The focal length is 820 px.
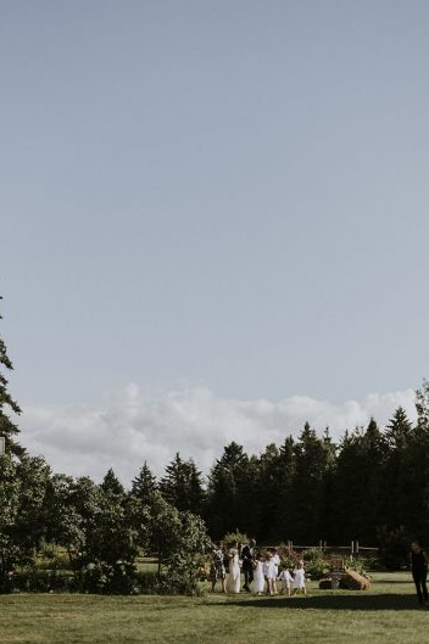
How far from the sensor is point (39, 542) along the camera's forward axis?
2855 centimetres

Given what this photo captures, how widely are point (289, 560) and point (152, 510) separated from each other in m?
12.6

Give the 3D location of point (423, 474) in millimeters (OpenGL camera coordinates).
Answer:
(19279, -14077, -75415)

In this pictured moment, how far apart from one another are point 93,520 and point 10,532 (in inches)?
117

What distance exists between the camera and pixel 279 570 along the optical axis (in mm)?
36358

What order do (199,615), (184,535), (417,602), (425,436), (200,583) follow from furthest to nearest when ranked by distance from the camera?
(425,436), (200,583), (184,535), (417,602), (199,615)

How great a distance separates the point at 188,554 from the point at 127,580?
2.30m

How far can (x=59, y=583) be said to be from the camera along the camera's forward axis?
2836cm

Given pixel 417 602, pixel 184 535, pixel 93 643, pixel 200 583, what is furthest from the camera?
pixel 200 583

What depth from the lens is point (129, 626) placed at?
59.4 feet

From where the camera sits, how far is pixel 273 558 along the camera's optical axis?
30.2m

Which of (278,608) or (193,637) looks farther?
(278,608)

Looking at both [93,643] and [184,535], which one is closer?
[93,643]

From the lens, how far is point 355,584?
30152mm

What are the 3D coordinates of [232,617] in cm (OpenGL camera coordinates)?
(44, -731, -2006)

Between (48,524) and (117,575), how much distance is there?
10.1 feet

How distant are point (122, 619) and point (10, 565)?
33.4 ft

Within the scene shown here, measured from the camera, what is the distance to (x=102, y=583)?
27624 mm

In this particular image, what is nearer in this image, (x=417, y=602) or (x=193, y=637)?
(x=193, y=637)

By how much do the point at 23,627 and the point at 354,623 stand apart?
744cm

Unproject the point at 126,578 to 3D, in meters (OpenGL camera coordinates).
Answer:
(-3.03, -8.81, -27.81)

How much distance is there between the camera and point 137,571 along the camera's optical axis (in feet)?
94.1

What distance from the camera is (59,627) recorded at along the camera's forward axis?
1793 cm
